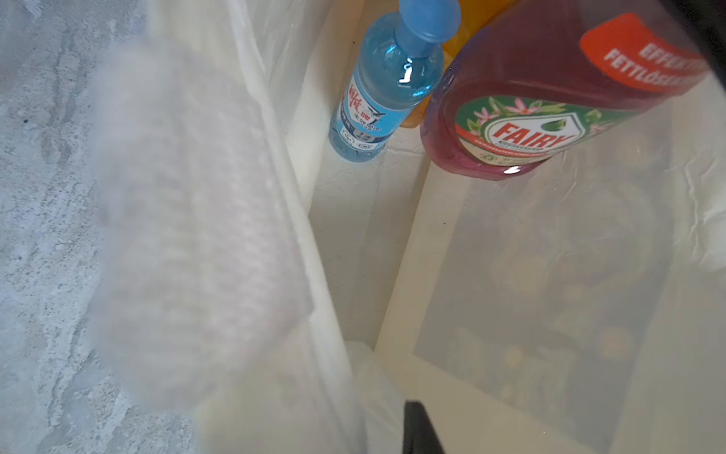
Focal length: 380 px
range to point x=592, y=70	11.6 centimeters
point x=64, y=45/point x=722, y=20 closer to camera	point x=722, y=20
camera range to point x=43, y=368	26.9 centimeters
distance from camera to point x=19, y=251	27.2 centimeters
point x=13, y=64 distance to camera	28.1 centimeters
